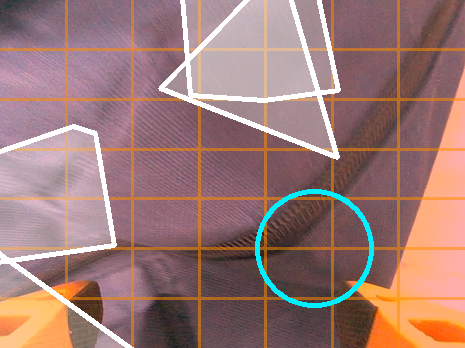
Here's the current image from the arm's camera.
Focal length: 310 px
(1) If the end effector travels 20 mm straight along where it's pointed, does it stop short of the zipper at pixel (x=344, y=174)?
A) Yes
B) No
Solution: A
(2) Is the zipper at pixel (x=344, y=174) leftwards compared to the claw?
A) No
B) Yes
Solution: A
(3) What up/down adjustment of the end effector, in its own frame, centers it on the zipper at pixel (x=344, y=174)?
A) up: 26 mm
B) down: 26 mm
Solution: A
